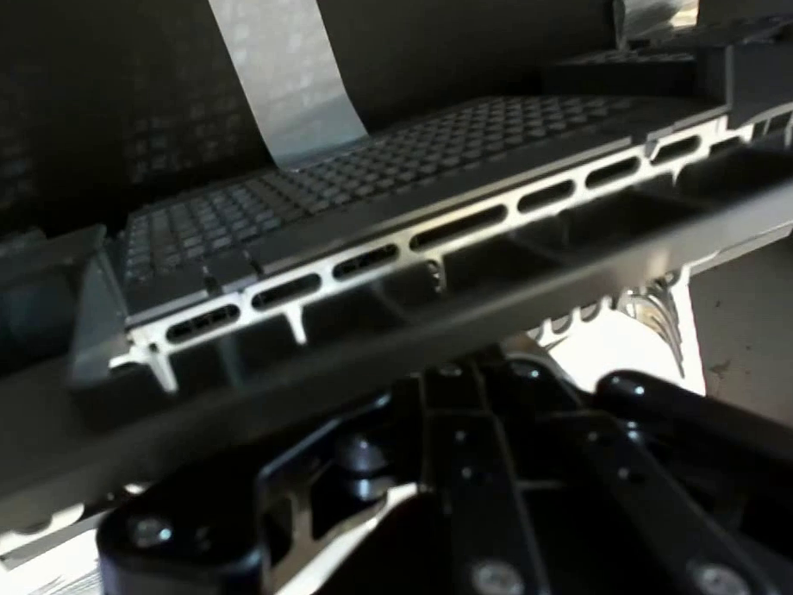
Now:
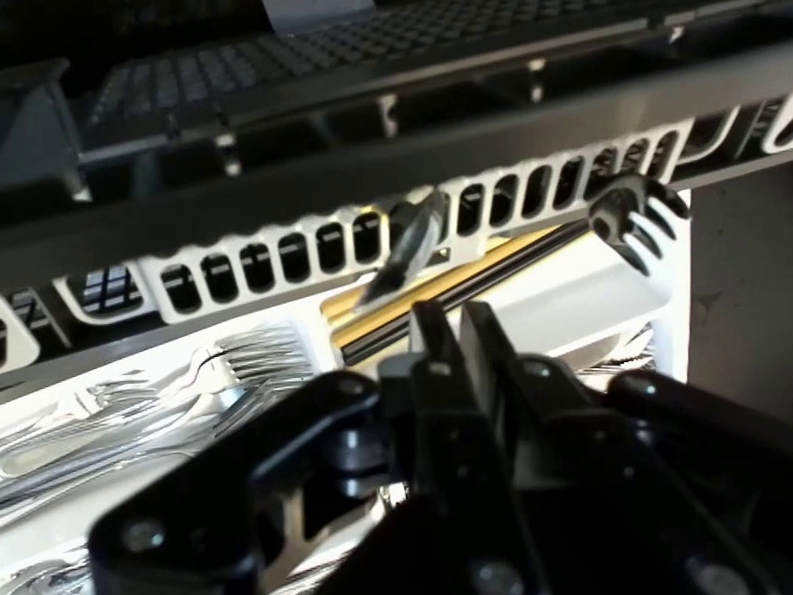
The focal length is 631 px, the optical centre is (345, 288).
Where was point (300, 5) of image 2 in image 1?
[300, 143]
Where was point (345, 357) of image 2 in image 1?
hidden
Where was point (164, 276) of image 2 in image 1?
hidden
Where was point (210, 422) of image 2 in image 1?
hidden
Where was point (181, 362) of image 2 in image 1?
hidden
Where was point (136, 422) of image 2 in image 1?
hidden
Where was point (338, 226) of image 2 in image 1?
hidden
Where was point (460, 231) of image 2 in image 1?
hidden
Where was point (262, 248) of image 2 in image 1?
hidden
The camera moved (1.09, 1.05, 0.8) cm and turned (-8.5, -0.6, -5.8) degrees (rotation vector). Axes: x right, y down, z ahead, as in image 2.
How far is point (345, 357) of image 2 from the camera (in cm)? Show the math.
Match in image 1: hidden, so can't triangulate
Depth ≈ 38.4 cm
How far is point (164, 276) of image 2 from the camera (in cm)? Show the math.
Match in image 1: hidden, so can't triangulate
Depth ≈ 19.6 cm
